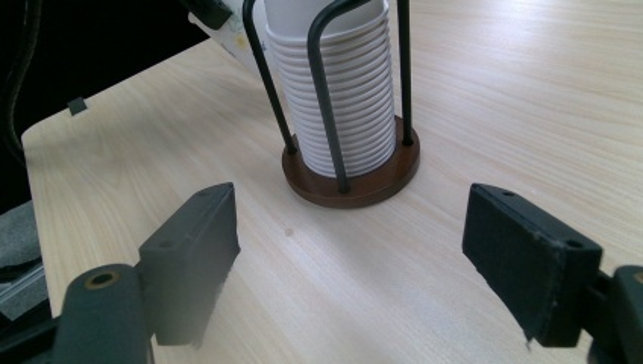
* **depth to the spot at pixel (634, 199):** 0.19 meters
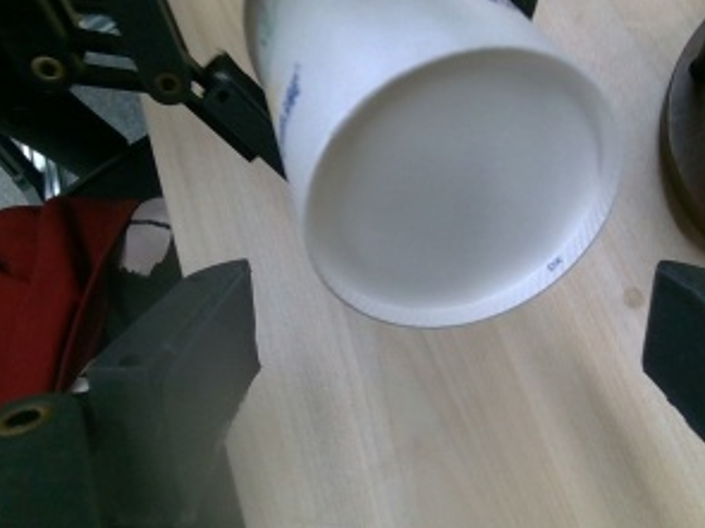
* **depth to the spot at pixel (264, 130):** 0.13 meters
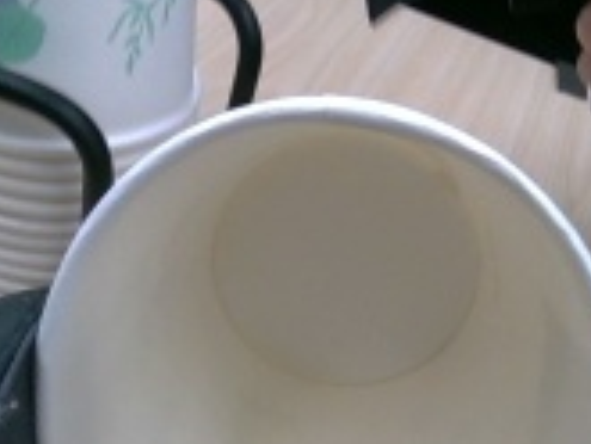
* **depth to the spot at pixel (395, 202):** 0.11 meters
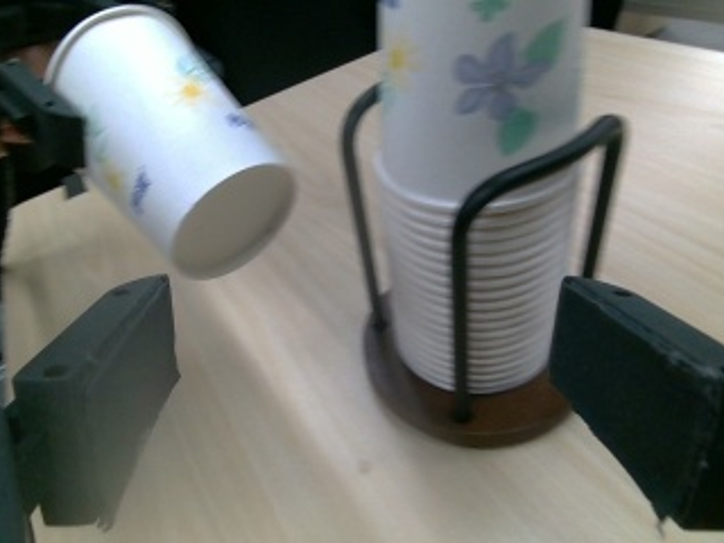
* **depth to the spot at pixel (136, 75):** 0.16 meters
